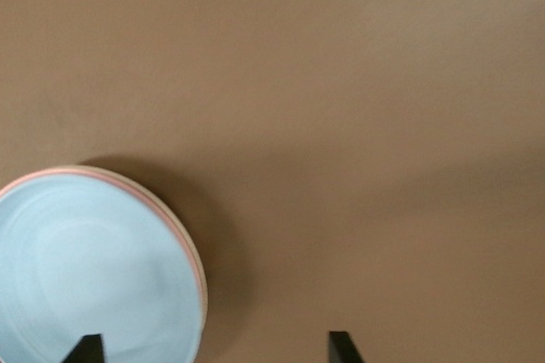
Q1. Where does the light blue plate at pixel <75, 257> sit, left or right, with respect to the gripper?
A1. left

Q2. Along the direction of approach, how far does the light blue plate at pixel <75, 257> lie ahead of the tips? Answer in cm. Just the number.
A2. 15.4

